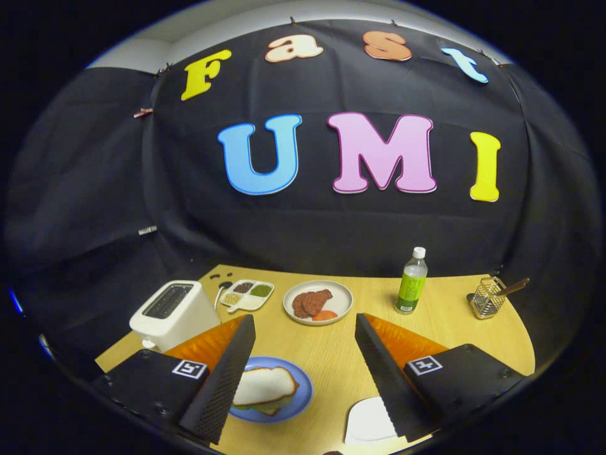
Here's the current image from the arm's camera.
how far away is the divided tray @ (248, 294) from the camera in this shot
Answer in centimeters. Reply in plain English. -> The depth of the divided tray @ (248, 294) is 62.2 cm.
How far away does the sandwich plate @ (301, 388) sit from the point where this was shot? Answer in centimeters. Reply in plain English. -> The sandwich plate @ (301, 388) sits 27.3 cm from the camera.
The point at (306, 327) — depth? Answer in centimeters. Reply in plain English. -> The point at (306, 327) appears at a camera distance of 47.8 cm.
